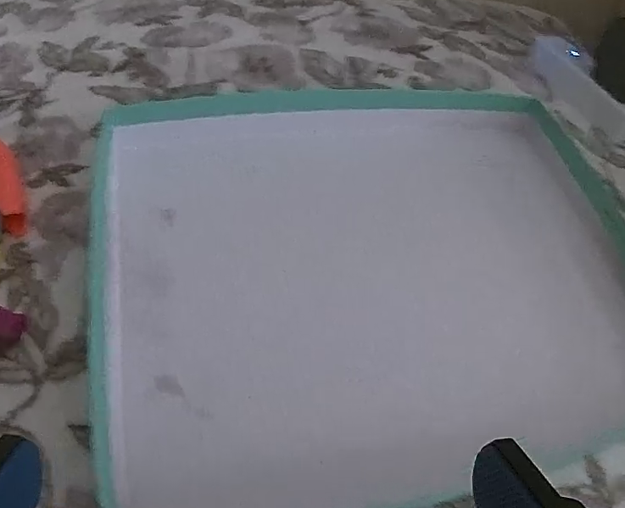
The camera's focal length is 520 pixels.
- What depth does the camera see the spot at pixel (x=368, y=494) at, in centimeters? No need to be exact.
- Around 19 centimeters.
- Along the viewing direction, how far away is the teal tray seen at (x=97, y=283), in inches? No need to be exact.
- Around 8 inches.
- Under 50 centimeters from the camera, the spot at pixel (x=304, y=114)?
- Yes.
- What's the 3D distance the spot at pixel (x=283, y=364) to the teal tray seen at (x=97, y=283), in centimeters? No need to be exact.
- Around 9 centimeters.
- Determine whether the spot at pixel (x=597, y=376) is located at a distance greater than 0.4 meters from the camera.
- No.
